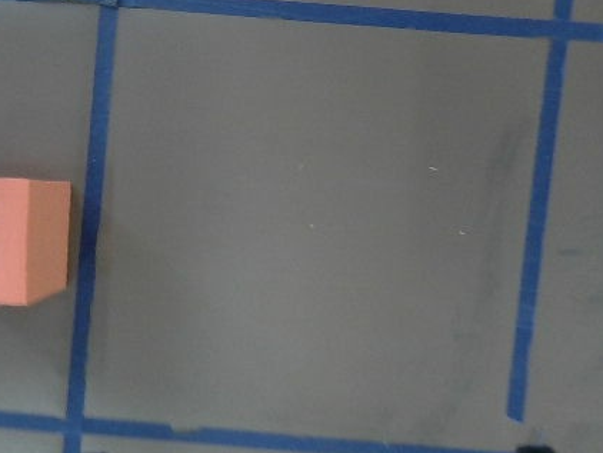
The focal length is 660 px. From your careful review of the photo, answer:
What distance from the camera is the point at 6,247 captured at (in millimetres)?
300

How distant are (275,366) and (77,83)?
0.19m

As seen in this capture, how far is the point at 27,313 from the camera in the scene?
0.36 metres

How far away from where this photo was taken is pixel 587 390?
0.38 metres

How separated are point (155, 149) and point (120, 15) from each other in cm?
7.3

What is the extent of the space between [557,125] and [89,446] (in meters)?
0.32

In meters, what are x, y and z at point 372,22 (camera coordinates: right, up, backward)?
(0.038, 0.110, -0.357)

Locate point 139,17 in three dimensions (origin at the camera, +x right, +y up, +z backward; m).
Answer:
(-0.087, 0.112, -0.348)

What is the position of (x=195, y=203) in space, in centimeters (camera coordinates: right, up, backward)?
(-5.8, 1.3, -36.0)

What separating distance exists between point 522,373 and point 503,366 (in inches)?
0.44

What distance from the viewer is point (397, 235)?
1.204ft

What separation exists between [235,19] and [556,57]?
0.17 meters

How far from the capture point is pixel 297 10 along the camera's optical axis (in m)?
0.35

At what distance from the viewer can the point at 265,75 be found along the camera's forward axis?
13.96 inches

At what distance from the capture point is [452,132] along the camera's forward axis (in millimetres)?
364

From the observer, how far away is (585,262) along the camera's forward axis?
0.37m

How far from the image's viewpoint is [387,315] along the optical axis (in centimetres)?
37.0

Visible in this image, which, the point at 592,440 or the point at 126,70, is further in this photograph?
the point at 592,440

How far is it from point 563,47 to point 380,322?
0.585 feet
